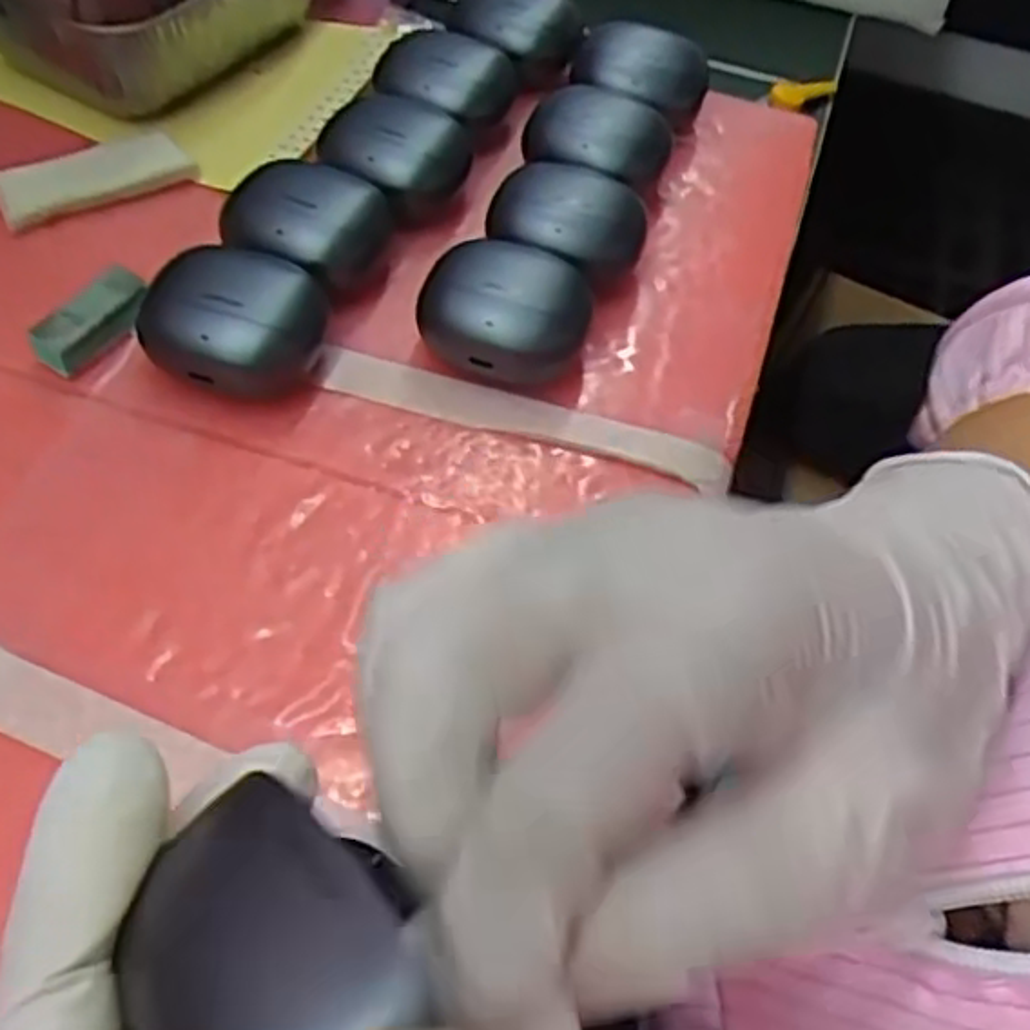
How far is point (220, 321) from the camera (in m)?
0.320
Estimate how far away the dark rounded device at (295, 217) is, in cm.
36.6
